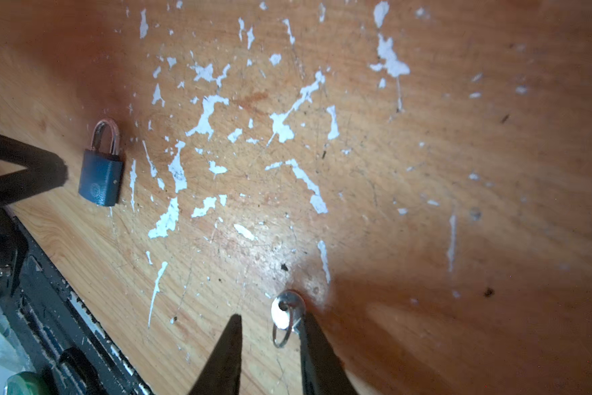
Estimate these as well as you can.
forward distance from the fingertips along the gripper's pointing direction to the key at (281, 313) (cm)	1.4
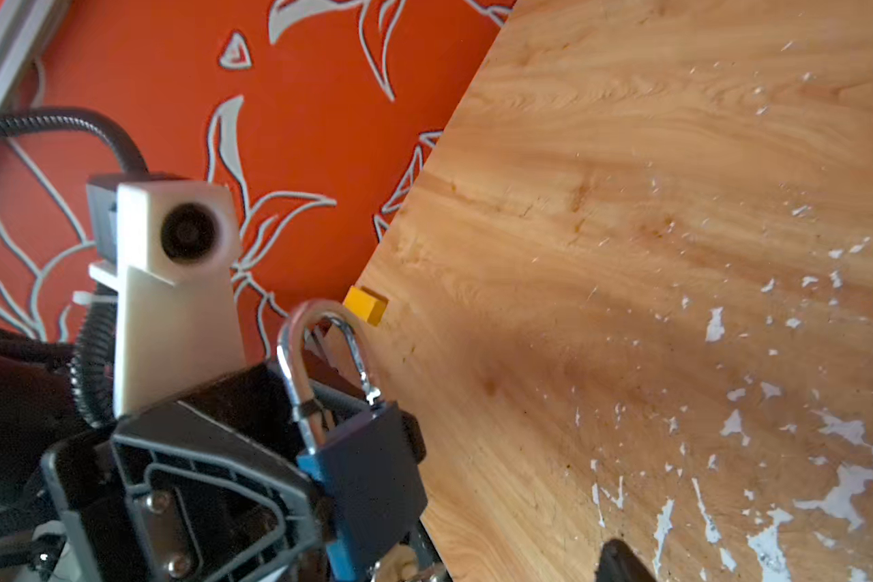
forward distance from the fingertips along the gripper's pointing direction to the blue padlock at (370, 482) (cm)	3.6
